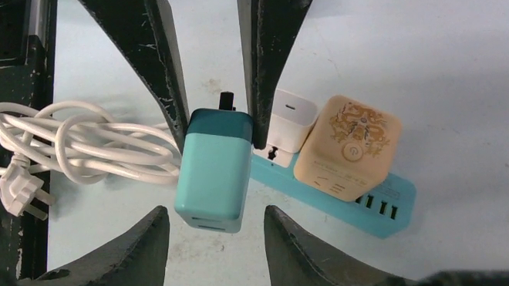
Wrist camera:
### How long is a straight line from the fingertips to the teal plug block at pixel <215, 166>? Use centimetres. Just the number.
2.9

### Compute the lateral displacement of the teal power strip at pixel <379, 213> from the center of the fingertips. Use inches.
5.4 right

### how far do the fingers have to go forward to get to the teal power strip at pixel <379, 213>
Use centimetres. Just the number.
6.8

